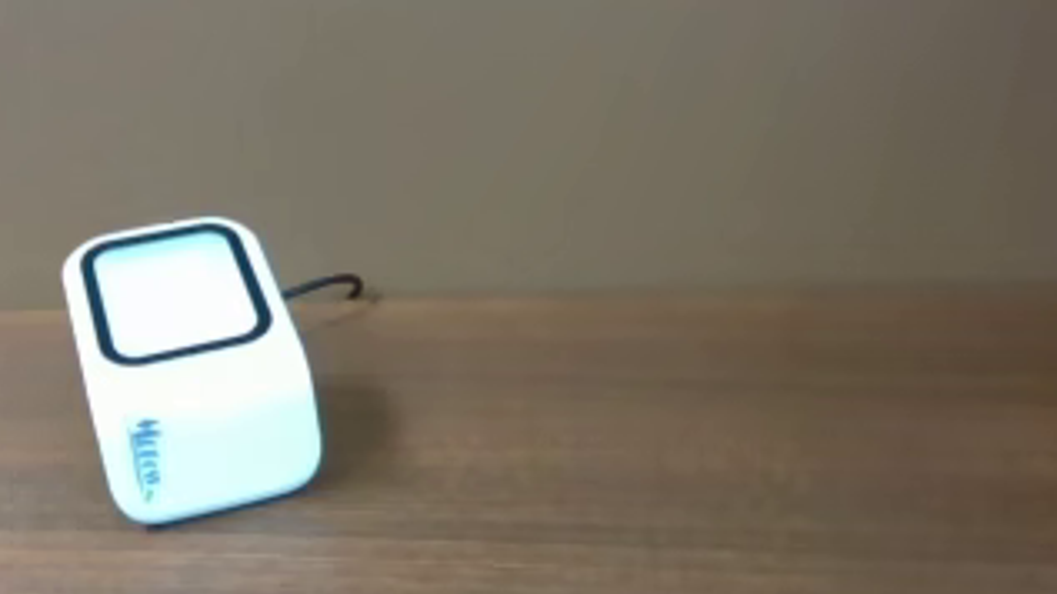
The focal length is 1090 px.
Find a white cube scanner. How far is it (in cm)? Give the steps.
Location: (198, 378)
Edges: (88, 389), (296, 343)
Size in pixels = sqrt((296 - 88)^2 + (389 - 343)^2) = 213 px
Actual size ≈ 8.5 cm
Distance = focal length * actual size / size in pixels = 1090 * 8.5 / 213 = 43.5 cm
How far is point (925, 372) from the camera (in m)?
0.501
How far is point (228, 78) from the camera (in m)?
0.582
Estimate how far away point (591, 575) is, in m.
0.393
